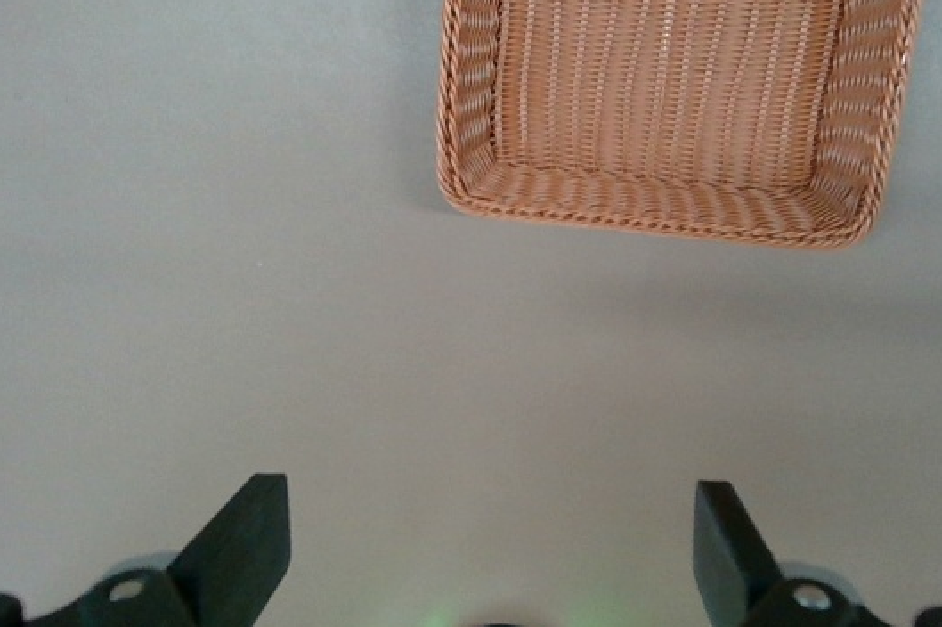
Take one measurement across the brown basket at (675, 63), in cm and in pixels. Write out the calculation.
Real span ≈ 34.3 cm
Edges: (444, 40), (904, 86)
Span in the image = sqrt((904 - 444)^2 + (86 - 40)^2) = 462 px
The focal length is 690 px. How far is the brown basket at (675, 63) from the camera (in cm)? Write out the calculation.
Depth = focal length * real span / span in the image = 690 * 34.3 / 462 = 51.2 cm
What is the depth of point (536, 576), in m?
0.69
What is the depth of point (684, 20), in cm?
55.9
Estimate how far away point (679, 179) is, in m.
0.59
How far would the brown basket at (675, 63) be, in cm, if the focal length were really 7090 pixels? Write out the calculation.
Depth = focal length * real span / span in the image = 7090 * 34.3 / 462 = 526.4 cm
